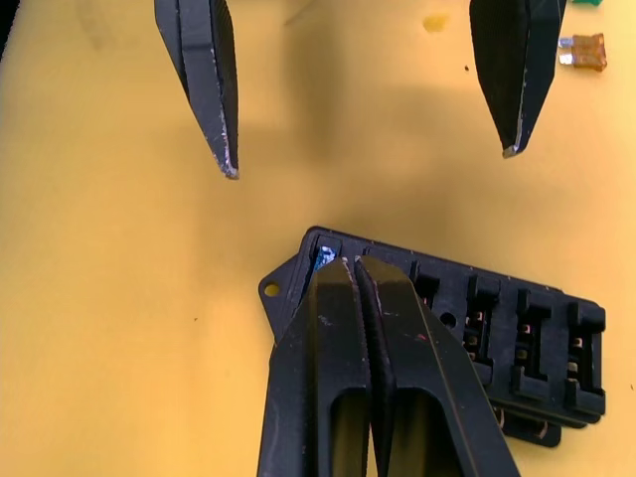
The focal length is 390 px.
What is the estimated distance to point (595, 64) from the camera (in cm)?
17.0

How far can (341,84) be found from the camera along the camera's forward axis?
16.1 centimetres

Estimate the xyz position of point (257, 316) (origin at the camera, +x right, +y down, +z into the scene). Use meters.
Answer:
(-0.021, 0.026, 0.130)

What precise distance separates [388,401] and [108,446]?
0.329 feet

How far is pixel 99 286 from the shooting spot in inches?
5.13

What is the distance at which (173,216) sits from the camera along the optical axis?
5.47 inches

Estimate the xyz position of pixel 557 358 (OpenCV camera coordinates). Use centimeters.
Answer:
(6.8, 3.5, 11.2)

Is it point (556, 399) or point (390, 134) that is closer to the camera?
point (556, 399)

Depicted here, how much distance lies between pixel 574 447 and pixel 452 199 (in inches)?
3.55

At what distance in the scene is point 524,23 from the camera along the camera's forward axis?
0.315 ft

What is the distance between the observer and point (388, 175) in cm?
14.9

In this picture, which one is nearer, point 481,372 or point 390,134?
point 481,372

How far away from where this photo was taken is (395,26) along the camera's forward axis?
0.173 metres

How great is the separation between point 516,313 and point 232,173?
0.301 ft

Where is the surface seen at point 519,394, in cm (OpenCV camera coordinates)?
(5.5, 4.3, 10.8)

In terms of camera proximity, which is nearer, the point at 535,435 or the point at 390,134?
the point at 535,435

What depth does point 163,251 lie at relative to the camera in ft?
0.443

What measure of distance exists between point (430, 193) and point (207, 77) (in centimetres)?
8.9

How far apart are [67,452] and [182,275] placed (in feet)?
0.200

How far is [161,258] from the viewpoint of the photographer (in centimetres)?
13.4

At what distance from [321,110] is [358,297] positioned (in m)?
0.103
